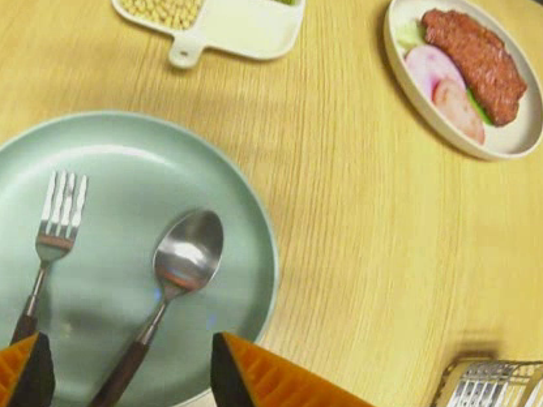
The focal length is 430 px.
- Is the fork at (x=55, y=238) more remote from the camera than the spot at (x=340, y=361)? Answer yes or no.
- no
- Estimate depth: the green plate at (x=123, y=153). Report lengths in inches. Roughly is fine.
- It's about 11 inches away.
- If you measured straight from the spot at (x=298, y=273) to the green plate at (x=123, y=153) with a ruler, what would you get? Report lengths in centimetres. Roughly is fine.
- They're about 15 centimetres apart.
